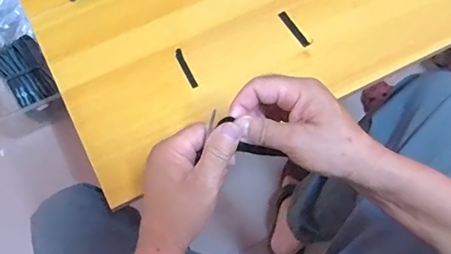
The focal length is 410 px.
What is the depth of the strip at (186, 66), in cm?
52.9
